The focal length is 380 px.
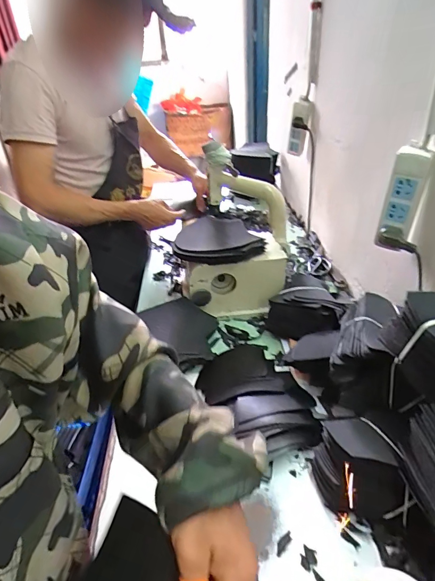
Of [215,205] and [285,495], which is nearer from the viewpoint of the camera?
[285,495]

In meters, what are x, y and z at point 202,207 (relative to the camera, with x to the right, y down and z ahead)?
(-0.042, -0.226, 1.029)

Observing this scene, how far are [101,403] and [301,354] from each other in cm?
38.4

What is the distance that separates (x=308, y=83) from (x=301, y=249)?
0.471 metres

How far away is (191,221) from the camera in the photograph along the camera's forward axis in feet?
3.215

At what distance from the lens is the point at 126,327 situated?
0.371 meters

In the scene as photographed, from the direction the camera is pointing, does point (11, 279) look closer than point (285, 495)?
Yes

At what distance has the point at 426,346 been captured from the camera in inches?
17.34

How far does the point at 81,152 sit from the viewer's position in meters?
0.836

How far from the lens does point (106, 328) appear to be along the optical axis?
362 mm

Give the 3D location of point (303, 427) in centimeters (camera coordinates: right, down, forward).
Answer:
(13.4, 21.4, 58.8)

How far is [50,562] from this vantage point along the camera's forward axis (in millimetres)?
305

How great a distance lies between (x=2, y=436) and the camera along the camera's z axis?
26.7 centimetres

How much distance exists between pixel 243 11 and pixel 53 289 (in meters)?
2.472

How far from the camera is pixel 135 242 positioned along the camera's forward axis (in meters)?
1.040

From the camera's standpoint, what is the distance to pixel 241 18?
86.36 inches

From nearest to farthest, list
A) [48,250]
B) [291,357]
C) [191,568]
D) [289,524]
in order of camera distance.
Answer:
[191,568]
[48,250]
[289,524]
[291,357]

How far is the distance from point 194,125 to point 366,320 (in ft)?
7.627

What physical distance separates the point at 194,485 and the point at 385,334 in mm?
346

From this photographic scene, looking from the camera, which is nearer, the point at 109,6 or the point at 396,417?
the point at 396,417

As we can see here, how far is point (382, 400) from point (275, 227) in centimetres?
56.0

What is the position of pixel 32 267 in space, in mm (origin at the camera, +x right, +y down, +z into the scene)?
(-138, -17, 280)

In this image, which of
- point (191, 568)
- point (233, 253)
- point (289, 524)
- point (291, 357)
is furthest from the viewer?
point (233, 253)
